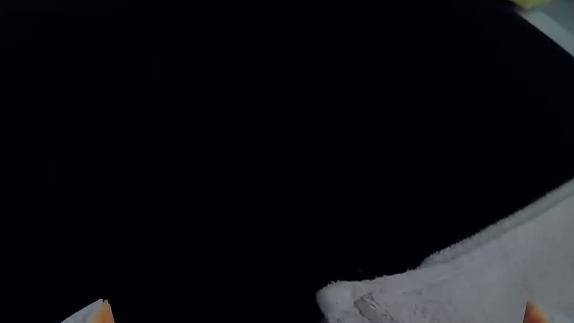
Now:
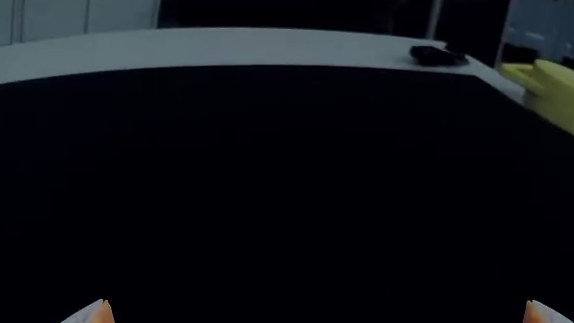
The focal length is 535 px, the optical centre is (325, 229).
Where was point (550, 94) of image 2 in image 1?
out of view
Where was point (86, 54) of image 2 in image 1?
out of view
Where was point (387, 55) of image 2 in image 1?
out of view
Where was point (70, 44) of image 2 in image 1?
out of view
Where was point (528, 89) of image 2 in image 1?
out of view
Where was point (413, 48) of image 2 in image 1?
out of view
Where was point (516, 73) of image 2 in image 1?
out of view
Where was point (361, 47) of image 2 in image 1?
out of view
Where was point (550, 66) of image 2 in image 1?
out of view
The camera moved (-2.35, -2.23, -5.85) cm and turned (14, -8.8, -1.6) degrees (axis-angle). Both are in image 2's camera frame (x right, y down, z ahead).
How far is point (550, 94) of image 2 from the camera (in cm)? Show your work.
Match in image 1: out of view, so can't triangulate
Depth ≈ 77.0 cm
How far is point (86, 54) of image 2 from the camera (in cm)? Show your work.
Match in image 1: out of view, so can't triangulate
Depth ≈ 69.0 cm
